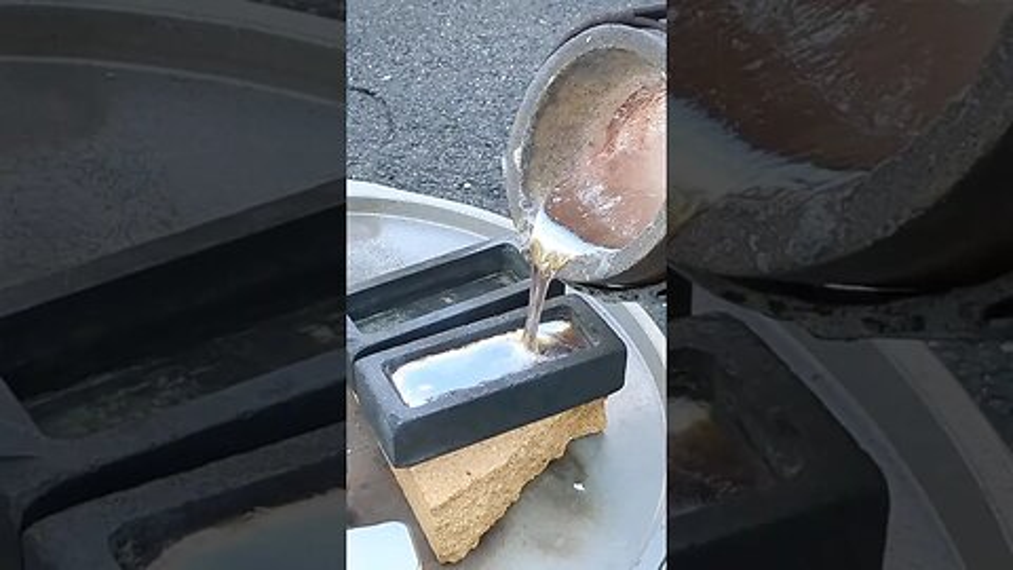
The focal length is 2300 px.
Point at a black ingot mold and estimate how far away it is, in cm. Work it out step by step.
Pixel: (492, 395)
Edges: (368, 419), (625, 347)
Size in pixels = sqrt((625 - 368)^2 + (419 - 347)^2) = 267 px
Physical size ≈ 14.0 cm
Distance from the camera = focal length * physical size / size in pixels = 2300 * 14.0 / 267 = 120.6 cm
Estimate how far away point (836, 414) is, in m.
0.666
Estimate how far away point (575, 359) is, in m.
1.225
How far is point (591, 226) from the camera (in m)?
1.068
